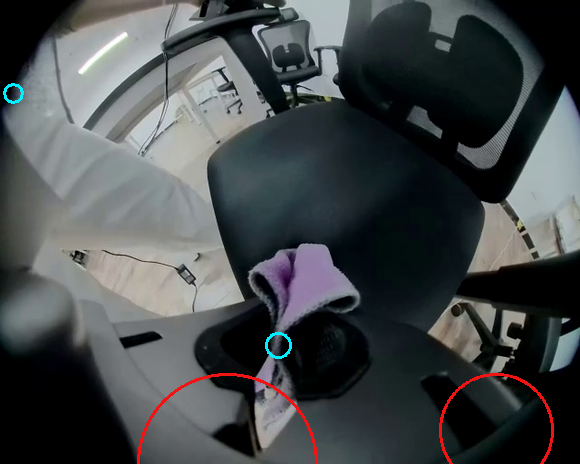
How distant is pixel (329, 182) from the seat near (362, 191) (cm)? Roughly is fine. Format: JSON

{"answer_cm": 5}

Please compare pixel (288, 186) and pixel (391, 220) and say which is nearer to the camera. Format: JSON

{"answer": "pixel (391, 220)"}

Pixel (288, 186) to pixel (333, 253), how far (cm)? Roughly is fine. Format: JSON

{"answer_cm": 12}

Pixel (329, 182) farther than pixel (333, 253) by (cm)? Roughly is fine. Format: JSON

{"answer_cm": 4}

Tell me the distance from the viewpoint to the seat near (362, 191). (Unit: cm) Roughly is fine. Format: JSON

{"answer_cm": 18}

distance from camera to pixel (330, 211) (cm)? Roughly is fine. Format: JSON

{"answer_cm": 18}

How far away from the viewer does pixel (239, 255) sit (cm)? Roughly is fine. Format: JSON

{"answer_cm": 19}

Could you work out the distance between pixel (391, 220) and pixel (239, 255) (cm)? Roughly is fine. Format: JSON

{"answer_cm": 22}

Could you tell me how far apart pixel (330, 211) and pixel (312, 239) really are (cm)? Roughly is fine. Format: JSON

{"answer_cm": 5}

